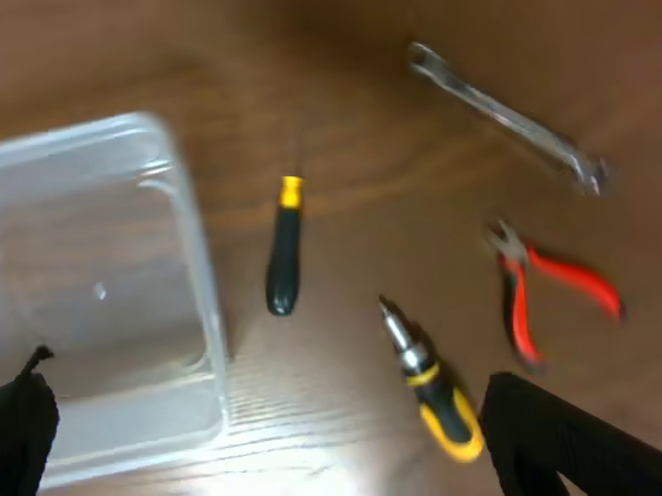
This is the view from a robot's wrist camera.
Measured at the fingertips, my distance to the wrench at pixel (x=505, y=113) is 31.1cm.
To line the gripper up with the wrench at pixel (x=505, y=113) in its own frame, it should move 17.0cm right and 2.5cm up.
